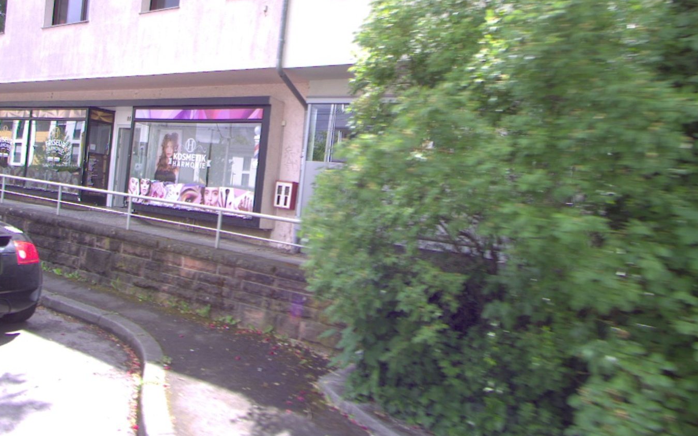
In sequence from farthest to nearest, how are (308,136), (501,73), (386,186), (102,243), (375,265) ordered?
(308,136), (102,243), (375,265), (501,73), (386,186)

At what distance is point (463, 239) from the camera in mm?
2478

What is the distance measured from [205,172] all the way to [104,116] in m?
3.45

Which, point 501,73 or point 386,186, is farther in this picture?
point 501,73

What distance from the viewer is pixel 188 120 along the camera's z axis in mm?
10367

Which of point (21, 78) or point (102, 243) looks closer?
point (102, 243)

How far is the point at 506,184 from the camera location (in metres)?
2.18

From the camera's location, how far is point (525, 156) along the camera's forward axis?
86.4 inches

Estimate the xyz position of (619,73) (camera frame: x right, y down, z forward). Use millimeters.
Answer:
(1060, -548, 2102)

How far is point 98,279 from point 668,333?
19.3ft

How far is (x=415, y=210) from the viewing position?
300 cm

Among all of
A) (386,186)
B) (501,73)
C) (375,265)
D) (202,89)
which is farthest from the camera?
(202,89)

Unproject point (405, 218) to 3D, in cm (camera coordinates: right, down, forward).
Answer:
(31, 0, 289)

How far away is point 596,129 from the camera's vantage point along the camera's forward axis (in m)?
2.11

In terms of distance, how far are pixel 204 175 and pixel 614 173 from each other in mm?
9855

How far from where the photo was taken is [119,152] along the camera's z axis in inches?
489

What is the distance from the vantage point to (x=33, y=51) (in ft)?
39.2

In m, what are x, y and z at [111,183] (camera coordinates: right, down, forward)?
(-5.97, -0.84, 12.36)

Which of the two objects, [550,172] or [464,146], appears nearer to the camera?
[550,172]

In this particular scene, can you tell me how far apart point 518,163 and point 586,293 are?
0.59 m

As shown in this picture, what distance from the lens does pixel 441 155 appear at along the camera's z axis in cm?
230

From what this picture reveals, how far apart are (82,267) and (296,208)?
13.5 feet

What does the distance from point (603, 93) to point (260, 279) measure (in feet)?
11.8
